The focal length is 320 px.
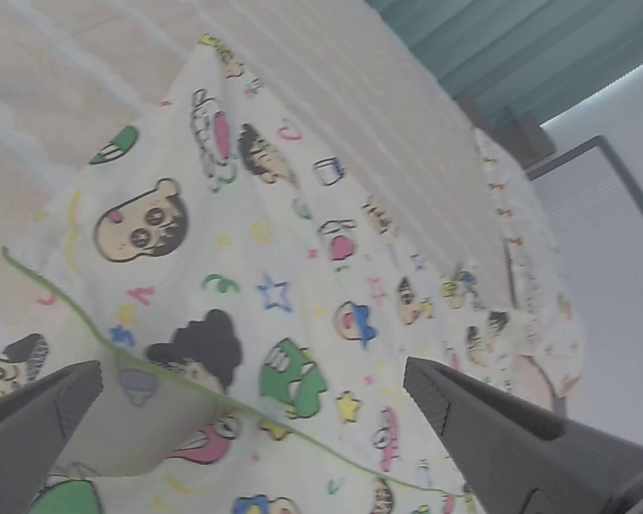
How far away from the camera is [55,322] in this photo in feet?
0.352

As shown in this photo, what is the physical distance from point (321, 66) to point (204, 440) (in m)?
0.425

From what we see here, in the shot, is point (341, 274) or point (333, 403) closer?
point (333, 403)

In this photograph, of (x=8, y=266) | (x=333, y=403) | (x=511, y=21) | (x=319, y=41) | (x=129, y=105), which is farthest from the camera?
(x=511, y=21)

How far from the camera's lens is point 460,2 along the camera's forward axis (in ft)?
3.441

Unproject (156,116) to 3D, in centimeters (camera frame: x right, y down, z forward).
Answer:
(-10.0, -8.6, 16.8)

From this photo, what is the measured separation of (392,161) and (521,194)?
62.1 cm

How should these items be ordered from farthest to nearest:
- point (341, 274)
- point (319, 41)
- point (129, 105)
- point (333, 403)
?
point (319, 41)
point (341, 274)
point (333, 403)
point (129, 105)

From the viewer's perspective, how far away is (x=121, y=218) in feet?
0.460

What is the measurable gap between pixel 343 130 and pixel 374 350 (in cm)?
23.9

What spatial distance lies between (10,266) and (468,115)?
1.638 m

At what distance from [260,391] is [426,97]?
0.847 meters

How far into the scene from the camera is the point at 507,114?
1.455m

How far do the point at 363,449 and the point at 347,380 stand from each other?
0.179ft

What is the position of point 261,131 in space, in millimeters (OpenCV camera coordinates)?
(-47, -102, 245)

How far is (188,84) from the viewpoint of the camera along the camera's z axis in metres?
0.181

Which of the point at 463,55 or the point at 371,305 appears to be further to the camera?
the point at 463,55

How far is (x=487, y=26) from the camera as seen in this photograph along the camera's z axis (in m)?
1.114

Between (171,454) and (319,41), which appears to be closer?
(171,454)

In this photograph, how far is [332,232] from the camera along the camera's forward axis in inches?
10.67

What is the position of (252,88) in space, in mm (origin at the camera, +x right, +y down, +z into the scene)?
(-58, -150, 257)

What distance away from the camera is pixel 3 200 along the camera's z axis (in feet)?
0.323

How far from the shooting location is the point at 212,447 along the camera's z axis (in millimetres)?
143
